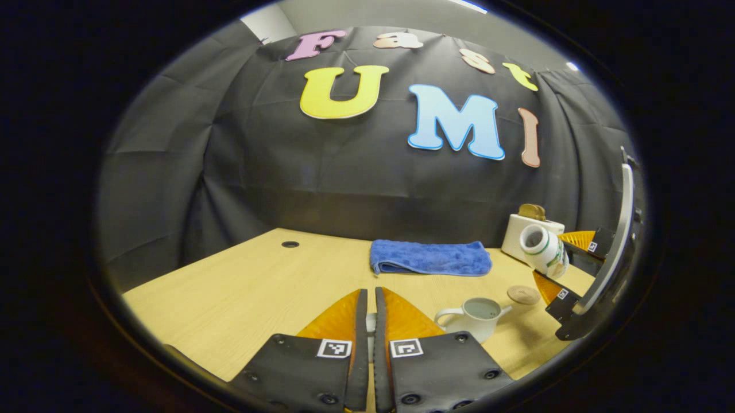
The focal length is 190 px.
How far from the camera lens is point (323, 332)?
0.07 meters

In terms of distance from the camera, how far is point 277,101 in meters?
0.56

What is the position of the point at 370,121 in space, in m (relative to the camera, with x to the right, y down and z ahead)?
(-0.005, -0.374, 0.617)

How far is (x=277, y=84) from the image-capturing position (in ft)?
1.78

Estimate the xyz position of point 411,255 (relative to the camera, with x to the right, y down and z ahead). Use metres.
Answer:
(0.114, 0.148, 0.515)

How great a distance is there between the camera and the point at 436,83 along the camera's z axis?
575mm

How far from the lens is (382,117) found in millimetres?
615

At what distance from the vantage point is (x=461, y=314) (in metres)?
0.19

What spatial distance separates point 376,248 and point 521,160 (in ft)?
2.48

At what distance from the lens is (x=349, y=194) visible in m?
0.67

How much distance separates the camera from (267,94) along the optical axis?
548 mm

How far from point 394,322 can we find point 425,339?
2.8cm

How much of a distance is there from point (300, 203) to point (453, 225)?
606 millimetres

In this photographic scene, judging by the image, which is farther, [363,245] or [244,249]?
[363,245]

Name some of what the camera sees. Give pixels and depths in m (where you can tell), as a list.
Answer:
- white box [520,234]
- teapot [475,317]: 0.169 m
- blue cloth [431,257]: 0.503 m
- round coaster [523,295]
- table [241,292]: 0.258 m

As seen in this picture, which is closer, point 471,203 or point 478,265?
point 478,265

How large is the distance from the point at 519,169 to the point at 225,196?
130.4 centimetres

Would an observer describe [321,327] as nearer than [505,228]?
Yes
